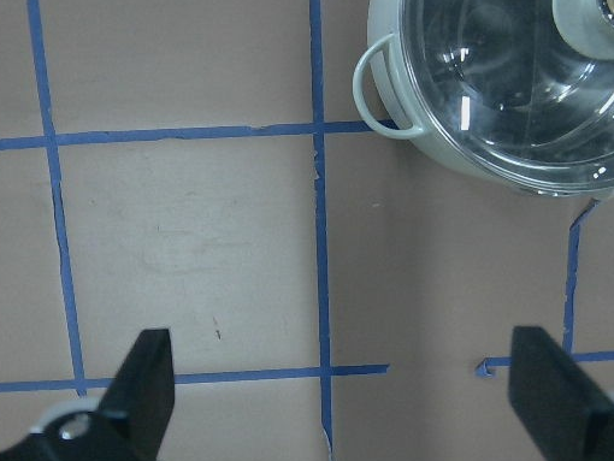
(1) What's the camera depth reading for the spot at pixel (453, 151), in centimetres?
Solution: 37.8
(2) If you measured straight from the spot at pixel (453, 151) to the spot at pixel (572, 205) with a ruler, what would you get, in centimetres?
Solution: 21.3
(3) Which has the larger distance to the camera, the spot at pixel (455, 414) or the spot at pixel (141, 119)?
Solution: spot at pixel (455, 414)
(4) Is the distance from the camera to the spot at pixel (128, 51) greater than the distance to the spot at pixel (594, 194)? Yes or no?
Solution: yes
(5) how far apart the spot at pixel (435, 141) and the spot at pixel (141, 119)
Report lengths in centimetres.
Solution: 25.8
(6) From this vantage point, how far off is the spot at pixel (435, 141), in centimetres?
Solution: 39.4
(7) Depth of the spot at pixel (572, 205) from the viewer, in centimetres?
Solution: 52.7
